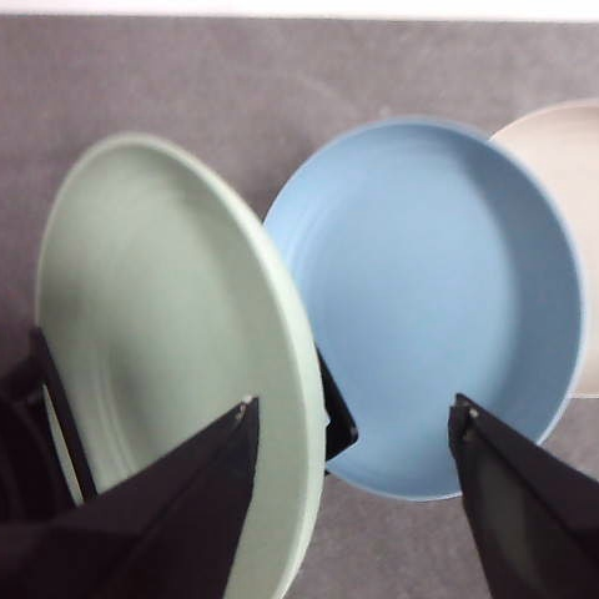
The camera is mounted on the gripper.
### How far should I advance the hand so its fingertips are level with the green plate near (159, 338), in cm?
Approximately 11.6 cm.

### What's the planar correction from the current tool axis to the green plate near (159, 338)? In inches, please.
The sideways and vertical offset from the gripper's axis to the green plate near (159, 338) is 3.5 in left and 1.3 in down.

